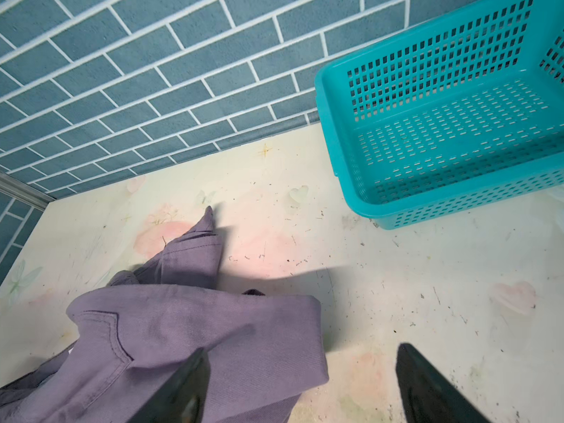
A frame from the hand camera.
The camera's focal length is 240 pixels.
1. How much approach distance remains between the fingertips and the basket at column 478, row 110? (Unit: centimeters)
About 33.7 cm along the axis.
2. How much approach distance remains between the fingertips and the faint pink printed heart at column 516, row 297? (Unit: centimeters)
About 12.7 cm along the axis.
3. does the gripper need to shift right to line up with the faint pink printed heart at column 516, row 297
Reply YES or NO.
YES
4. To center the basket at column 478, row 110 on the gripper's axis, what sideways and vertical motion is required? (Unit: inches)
Move 11.0 in right and 2.4 in up.
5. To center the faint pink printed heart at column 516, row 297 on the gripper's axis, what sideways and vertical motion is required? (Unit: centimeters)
You'd move 23.0 cm right and 9.3 cm down.
